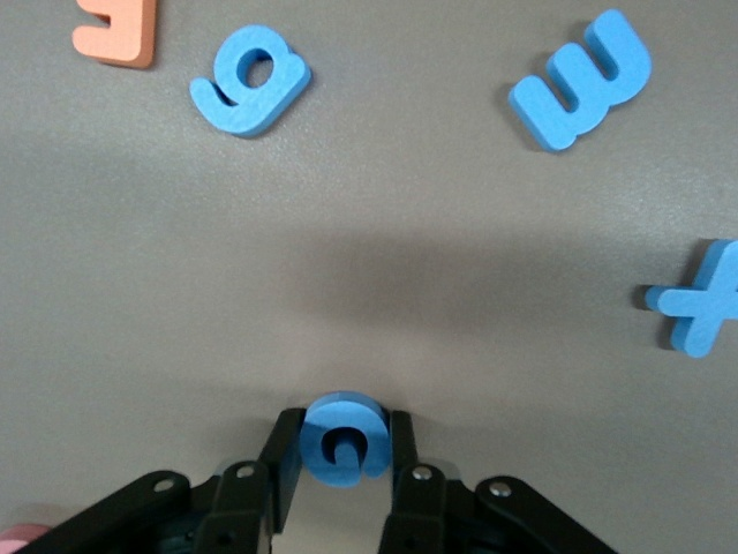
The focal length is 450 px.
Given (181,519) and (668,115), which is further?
(668,115)

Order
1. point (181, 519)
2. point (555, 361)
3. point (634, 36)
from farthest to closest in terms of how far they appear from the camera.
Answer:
point (555, 361), point (634, 36), point (181, 519)

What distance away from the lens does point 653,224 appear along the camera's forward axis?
14.2 cm

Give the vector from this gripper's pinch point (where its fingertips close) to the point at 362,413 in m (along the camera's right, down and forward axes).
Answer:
(0.007, -0.018, -0.015)

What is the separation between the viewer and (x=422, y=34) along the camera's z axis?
13.5 centimetres

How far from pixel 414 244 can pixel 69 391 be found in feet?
0.435

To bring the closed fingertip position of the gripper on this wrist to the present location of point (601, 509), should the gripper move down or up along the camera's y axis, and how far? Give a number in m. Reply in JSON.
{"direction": "down", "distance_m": 0.020}

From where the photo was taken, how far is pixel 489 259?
14.6cm

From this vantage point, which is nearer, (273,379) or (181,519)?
(181,519)

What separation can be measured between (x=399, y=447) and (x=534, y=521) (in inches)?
1.79

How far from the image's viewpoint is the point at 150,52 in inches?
5.35

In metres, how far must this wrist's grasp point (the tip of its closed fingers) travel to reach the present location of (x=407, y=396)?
0.033

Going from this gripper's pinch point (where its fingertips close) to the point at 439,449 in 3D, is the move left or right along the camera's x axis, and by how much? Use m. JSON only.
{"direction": "right", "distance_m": 0.034}

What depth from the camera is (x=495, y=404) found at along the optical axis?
6.06 inches

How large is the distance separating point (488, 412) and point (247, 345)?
0.086 m

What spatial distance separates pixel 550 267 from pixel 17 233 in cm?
17.8

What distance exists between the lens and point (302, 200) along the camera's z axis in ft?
0.473

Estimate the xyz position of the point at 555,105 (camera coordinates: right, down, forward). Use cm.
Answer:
(5.3, -5.2, 13.0)

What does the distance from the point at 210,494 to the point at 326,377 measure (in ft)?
0.169

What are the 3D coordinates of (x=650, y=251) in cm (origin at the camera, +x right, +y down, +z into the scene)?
(9.0, -1.0, 14.4)

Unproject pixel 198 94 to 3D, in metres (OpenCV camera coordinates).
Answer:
(-0.052, -0.056, 0.133)

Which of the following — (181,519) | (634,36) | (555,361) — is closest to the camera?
(181,519)

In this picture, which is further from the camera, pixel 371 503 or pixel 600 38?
pixel 371 503

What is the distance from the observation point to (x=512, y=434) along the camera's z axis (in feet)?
0.510

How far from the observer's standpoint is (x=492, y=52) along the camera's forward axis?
0.443ft

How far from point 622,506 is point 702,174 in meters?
0.117

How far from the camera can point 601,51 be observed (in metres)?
0.129
